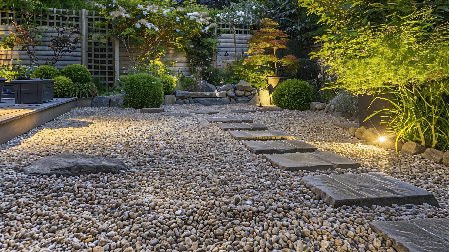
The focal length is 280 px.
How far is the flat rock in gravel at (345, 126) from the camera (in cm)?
408.6
